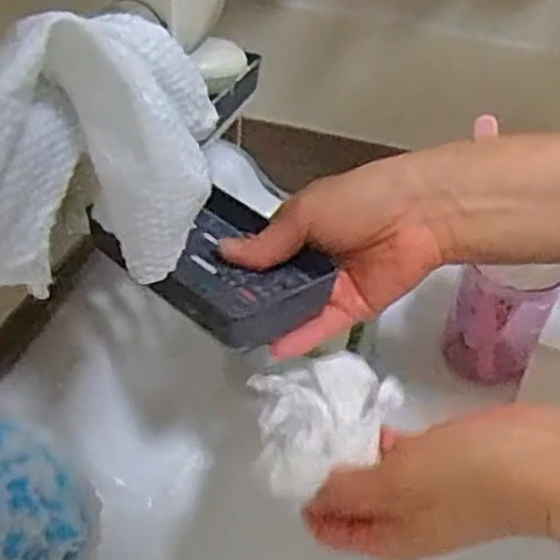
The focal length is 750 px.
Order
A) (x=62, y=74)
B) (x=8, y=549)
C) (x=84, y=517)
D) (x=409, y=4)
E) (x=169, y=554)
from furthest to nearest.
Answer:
(x=409, y=4)
(x=169, y=554)
(x=84, y=517)
(x=8, y=549)
(x=62, y=74)

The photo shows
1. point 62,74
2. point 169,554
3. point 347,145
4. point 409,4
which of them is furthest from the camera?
point 347,145

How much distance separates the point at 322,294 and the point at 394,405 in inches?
2.72

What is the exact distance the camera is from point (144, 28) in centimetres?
27.6

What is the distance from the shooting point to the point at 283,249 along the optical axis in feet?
1.312

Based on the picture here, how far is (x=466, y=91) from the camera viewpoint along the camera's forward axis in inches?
22.20

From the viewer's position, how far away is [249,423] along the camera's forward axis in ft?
1.666

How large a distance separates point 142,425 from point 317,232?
0.174 m

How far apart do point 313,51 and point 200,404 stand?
0.278 meters

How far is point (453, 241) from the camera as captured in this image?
0.377 m

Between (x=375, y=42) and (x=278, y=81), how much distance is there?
0.082m

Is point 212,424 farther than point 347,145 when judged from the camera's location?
No

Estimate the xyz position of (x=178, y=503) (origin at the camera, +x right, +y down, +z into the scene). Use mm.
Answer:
(-63, 139, 462)

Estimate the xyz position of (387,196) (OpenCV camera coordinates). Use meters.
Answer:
(0.054, -0.041, 0.381)

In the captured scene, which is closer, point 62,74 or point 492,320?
point 62,74

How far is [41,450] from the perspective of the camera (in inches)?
14.21

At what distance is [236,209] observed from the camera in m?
0.431

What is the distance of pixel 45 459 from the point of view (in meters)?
0.356

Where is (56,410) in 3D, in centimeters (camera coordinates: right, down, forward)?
(-13.0, 7.5, 42.9)

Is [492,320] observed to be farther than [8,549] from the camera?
Yes

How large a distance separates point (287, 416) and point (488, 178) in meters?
0.153

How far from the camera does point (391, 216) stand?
382 millimetres

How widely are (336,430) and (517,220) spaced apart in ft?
0.436
